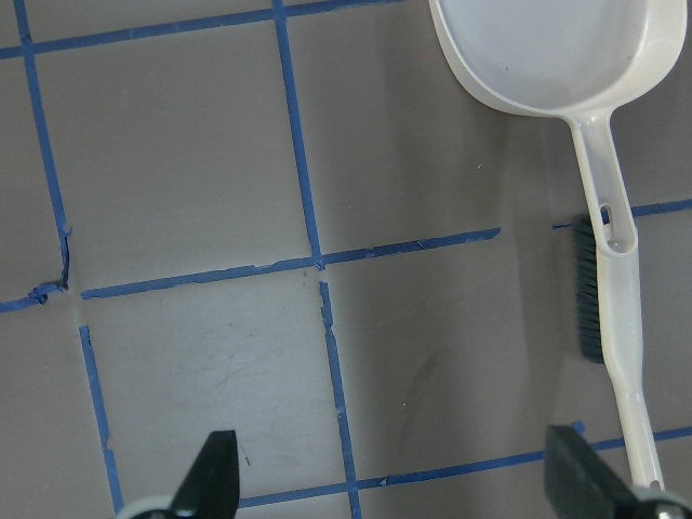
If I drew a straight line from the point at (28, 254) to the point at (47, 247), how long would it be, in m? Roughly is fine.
0.02 metres

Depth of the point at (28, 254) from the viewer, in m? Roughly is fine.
0.49 metres

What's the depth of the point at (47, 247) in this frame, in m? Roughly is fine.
0.49 metres

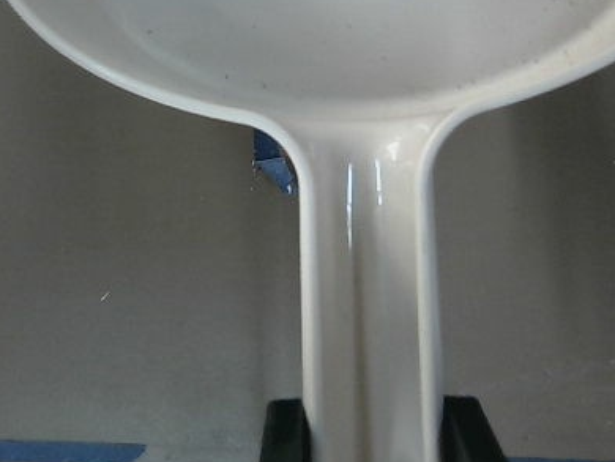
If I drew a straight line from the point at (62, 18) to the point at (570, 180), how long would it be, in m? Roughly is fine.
0.19 metres

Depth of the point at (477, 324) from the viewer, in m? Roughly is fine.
0.28 metres

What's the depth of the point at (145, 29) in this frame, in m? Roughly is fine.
0.22 metres

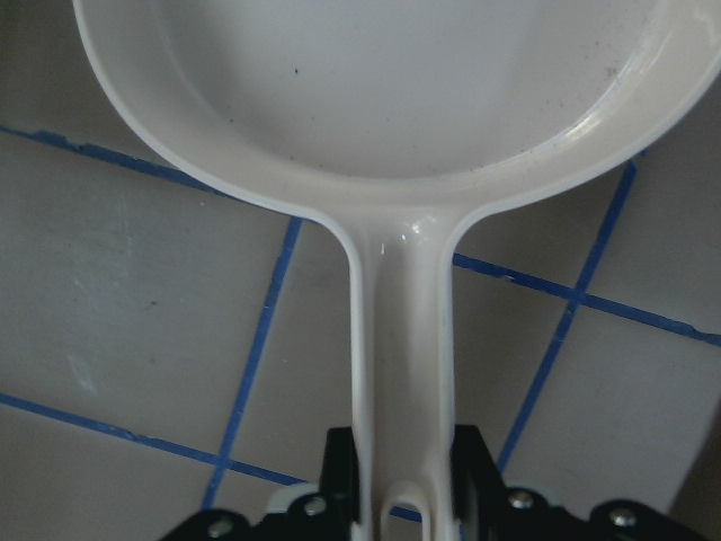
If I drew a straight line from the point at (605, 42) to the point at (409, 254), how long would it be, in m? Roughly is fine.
0.12 metres

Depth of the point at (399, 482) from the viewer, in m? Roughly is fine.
0.14 metres

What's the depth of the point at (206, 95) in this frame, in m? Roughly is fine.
0.20 metres

